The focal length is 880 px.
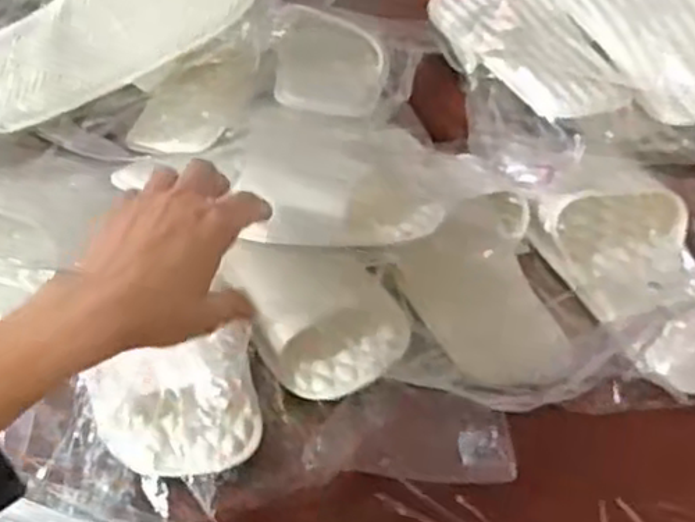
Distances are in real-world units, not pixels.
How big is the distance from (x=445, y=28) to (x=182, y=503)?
0.465 m

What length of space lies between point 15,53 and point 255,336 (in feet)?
0.992

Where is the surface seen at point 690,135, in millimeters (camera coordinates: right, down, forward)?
(242, -91, 699)

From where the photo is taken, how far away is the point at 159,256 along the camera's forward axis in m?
0.408

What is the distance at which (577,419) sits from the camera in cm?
60.7

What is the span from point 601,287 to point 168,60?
36.2 cm

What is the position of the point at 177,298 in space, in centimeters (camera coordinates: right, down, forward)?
(-8.2, 1.8, 41.2)

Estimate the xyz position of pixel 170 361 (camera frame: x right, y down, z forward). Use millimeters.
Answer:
(-109, 61, 526)

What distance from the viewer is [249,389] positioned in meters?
0.554

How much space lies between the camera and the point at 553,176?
0.645 meters

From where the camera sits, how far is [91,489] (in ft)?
1.612

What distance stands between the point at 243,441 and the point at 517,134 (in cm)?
30.7

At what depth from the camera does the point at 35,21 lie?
2.252 feet

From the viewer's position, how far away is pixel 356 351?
1.903 feet

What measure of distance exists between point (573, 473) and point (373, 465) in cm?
14.9

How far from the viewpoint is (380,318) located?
59.3cm

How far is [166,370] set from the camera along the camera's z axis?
524 millimetres
